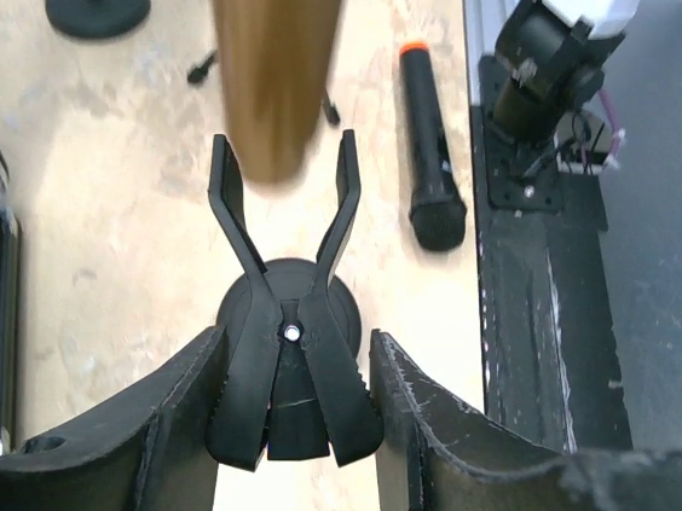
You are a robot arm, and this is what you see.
(1) Determine which is closer to the fingertips between the black microphone near <438, 209> and the black clip near <295, 402>.
Solution: When the black microphone near <438, 209> and the black clip near <295, 402> are compared by distance to the fingertips, the closer is the black clip.
